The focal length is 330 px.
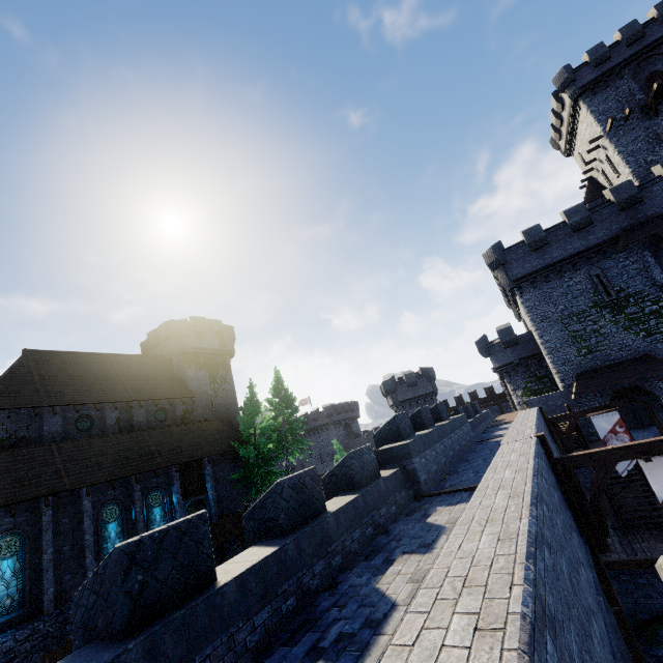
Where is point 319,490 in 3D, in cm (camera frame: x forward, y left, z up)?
(746, 27, -358)

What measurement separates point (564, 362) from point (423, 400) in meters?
20.1

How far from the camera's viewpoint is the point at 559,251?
26.0 m

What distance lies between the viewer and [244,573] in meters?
4.98

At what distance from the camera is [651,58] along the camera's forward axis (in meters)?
29.2

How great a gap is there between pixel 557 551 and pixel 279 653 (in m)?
4.04

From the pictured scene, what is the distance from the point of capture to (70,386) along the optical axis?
84.2 ft

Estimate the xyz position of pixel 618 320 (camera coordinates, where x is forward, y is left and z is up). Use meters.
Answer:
(23.95, -20.77, 0.79)

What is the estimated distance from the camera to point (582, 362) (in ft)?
81.4

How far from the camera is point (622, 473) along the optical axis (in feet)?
50.0

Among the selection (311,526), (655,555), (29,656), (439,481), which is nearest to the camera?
(311,526)

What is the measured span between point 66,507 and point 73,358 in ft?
43.2

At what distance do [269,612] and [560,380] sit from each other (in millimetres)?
27627

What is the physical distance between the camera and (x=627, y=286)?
78.5ft

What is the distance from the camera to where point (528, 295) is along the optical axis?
27141 mm

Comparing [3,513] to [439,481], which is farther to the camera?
[3,513]

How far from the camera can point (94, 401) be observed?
25.8m

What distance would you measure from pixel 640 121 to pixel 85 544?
52.7m

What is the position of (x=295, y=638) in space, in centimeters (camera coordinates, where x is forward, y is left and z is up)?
(484, 52, -448)

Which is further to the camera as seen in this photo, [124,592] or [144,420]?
[144,420]

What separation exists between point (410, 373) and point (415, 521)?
118 feet

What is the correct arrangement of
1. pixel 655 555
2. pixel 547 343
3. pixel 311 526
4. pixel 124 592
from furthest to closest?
pixel 547 343, pixel 655 555, pixel 311 526, pixel 124 592

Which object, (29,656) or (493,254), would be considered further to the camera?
(493,254)
